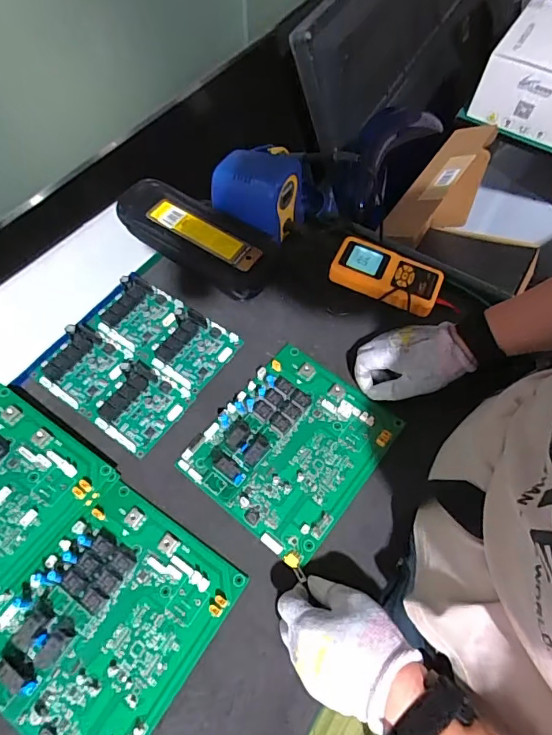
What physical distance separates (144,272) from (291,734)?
1.768ft

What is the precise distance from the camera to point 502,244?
1.005 m

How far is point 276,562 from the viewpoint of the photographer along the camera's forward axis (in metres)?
0.447

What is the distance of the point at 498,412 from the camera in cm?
40.2

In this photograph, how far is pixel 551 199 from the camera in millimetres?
1126

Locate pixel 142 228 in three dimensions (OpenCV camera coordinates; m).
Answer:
(-0.179, -0.187, 0.608)

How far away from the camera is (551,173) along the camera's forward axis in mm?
1108

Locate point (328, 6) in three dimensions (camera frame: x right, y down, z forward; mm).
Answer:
(102, -707, 887)

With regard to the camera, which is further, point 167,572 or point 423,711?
point 167,572

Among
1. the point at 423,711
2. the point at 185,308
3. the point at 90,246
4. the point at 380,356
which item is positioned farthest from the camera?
the point at 90,246

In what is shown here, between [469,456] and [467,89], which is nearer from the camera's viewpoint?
[469,456]

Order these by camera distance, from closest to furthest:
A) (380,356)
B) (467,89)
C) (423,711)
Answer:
(423,711)
(380,356)
(467,89)

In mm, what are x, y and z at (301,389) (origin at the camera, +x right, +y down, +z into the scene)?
(30, 26, 539)

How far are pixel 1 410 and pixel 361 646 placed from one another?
425mm

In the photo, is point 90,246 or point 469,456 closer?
point 469,456

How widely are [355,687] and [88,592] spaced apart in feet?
0.822

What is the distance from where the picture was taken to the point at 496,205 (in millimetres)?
1169

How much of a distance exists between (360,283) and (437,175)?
1.169 feet

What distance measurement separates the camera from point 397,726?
0.315 metres

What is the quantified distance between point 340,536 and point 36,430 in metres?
0.341

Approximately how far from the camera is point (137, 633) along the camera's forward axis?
1.366 ft

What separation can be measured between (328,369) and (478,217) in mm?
879

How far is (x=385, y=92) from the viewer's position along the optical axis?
109.6 cm
